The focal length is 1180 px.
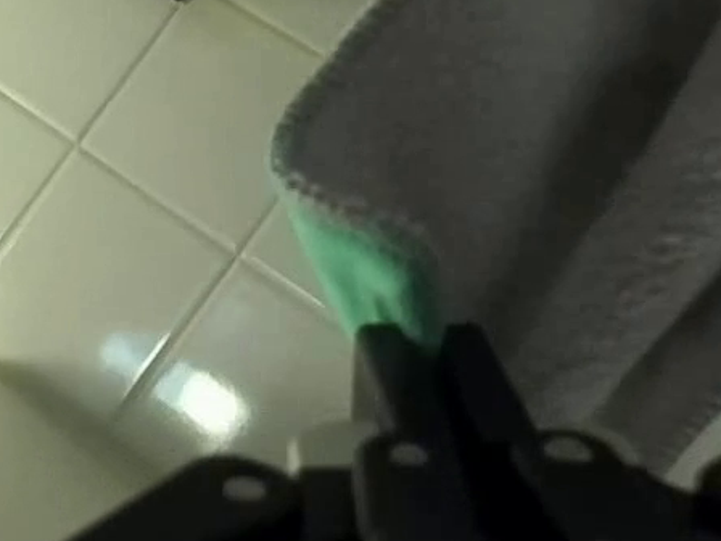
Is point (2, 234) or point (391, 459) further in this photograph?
point (2, 234)

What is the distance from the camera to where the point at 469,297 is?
7.05 inches

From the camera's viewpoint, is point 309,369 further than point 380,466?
Yes

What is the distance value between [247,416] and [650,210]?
41.6cm

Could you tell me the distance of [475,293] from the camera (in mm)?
180

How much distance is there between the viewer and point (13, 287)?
60.6 centimetres

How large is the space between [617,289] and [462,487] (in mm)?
69

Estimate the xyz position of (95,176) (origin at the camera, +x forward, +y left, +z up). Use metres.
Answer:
(0.615, 0.141, 0.050)

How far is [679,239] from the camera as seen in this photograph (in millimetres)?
182

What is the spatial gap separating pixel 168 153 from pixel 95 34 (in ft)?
0.274

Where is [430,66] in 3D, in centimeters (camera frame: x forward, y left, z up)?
(17.3, -1.0, 3.0)

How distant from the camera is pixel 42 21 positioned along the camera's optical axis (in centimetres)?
63.9

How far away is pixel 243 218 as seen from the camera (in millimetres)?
601

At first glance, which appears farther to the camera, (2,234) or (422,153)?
(2,234)

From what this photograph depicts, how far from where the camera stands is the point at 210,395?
1.911 feet

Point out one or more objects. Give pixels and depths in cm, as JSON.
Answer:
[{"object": "cloth", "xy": [580, 34], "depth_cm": 18.2}]

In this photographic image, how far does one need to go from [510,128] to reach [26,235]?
0.476 meters

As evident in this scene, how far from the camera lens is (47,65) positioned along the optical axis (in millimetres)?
633
